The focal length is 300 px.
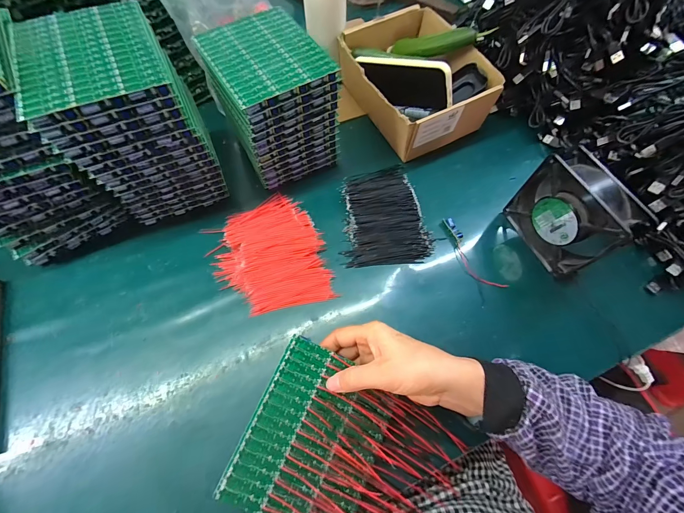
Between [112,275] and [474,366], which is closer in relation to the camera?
[474,366]

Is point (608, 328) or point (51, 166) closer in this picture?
point (51, 166)

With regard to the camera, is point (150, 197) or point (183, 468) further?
point (150, 197)

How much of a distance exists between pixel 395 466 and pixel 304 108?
0.405 meters

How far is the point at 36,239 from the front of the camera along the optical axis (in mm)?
367

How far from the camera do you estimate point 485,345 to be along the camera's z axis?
36.6cm

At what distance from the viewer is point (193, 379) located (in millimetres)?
343

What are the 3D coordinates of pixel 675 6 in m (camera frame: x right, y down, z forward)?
(0.419, -0.315, 0.380)

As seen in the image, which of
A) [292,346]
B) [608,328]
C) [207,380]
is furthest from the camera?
[608,328]

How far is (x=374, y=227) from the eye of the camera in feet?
1.377

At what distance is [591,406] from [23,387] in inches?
23.12

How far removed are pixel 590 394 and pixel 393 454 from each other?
0.196 m

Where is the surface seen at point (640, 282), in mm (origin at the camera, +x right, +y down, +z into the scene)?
(389, 34, 393)

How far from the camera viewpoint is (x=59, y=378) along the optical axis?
337mm

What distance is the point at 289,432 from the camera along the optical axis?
0.928 feet

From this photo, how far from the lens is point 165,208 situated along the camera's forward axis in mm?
416

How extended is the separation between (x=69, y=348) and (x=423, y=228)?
0.464 metres

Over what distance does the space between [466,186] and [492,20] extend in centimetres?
27.2

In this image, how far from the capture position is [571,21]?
40.7 cm

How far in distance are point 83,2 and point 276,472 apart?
1.920 ft

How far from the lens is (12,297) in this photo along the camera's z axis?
1.260 feet

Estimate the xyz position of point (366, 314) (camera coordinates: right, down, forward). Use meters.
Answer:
(0.031, 0.073, 0.380)

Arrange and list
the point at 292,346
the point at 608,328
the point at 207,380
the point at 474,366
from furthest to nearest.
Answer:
1. the point at 608,328
2. the point at 207,380
3. the point at 292,346
4. the point at 474,366
